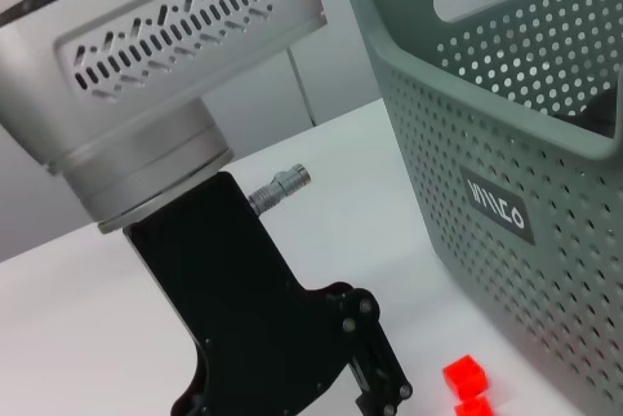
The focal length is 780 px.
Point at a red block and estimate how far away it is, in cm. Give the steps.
Location: (466, 377)
Edge pixels: (450, 388), (481, 369)
Apparent size = sqrt((481 - 450)**2 + (388 - 369)**2) = 36 px
Actual size ~ 1.7 cm
Distance = focal length * actual size / apparent size = 780 * 1.7 / 36 = 36.8 cm
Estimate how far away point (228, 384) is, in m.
0.283
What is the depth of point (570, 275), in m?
0.289
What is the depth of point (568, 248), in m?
0.282
